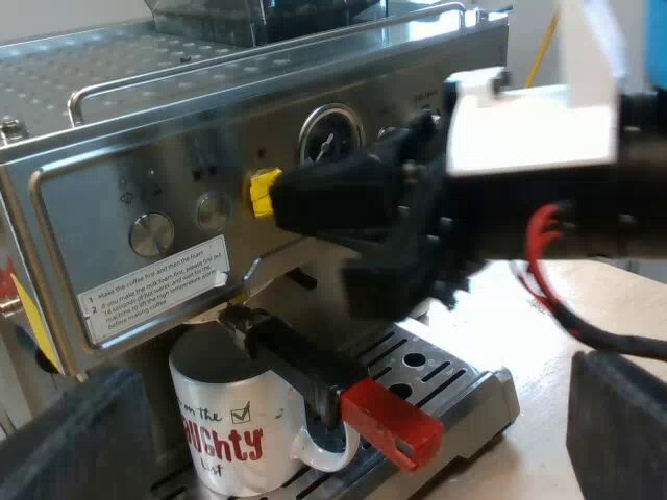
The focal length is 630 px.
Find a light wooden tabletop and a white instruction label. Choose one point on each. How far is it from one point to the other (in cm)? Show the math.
Light wooden tabletop: pixel (521, 323), depth: about 66.3 cm
White instruction label: pixel (156, 292), depth: about 27.9 cm
Offset in the image plane: about 27.4 cm
Depth offset = 66.3 - 27.9 = 38.4 cm
Total distance = sqrt(offset in the image plane^2 + depth offset^2) = sqrt(27.4^2 + 38.4^2) = 47.2 cm
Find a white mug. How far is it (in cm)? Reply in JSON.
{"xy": [235, 427], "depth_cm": 38.8}
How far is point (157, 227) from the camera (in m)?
0.27
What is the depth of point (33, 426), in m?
0.09
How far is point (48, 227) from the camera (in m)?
0.24
